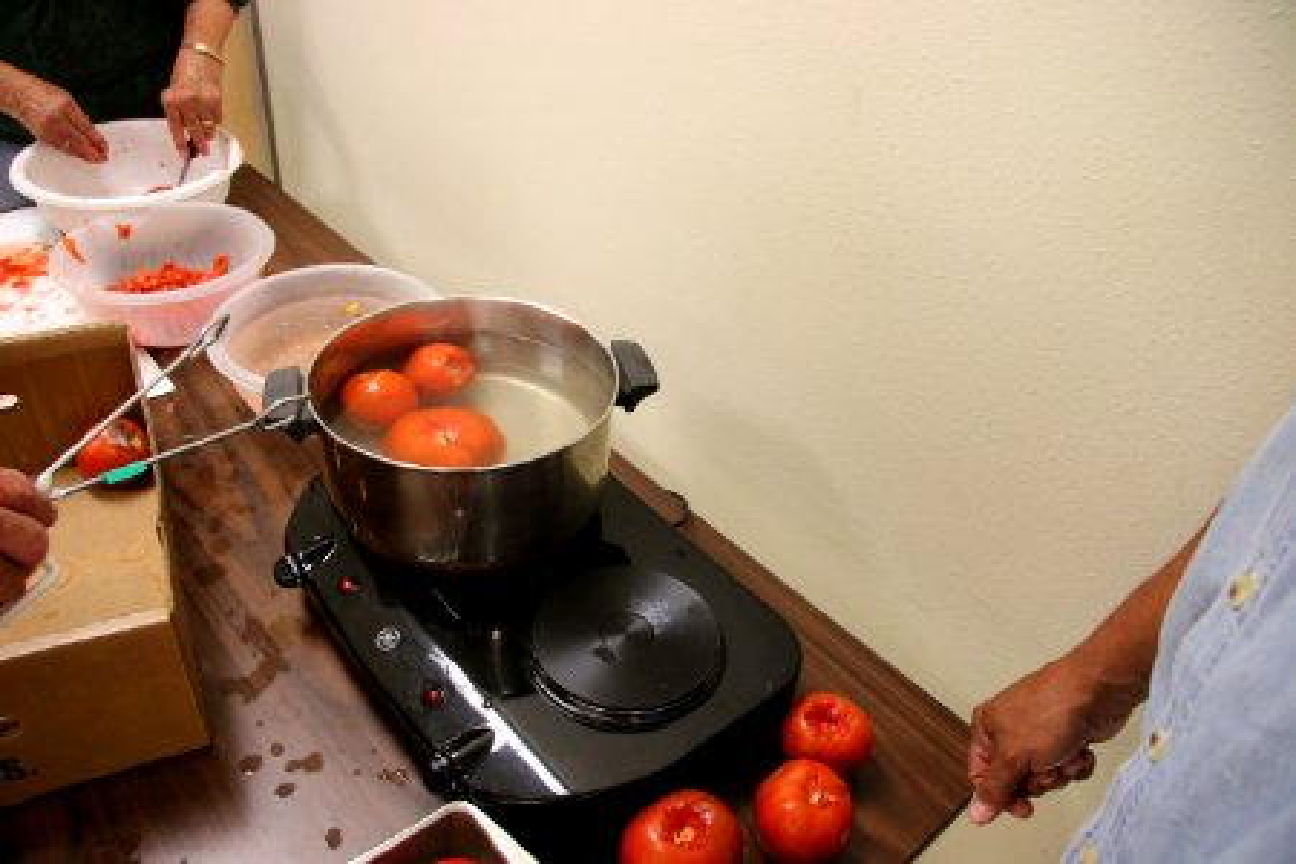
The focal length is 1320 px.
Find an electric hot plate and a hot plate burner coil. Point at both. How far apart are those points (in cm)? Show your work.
Electric hot plate: at (548, 652), depth ≈ 105.4 cm
Hot plate burner coil: at (626, 649), depth ≈ 105.6 cm
Offset across the image ≈ 6.2 cm
Depth offset = 105.6 − 105.4 = 0.2 cm
Total distance = √(offset across the image² + depth offset²) = √(6.2² + 0.2²) = 6.2 cm
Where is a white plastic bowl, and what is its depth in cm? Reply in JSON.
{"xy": [300, 318], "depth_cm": 146.0}
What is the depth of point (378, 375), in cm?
117.0
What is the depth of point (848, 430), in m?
1.257
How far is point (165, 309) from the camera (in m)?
1.440
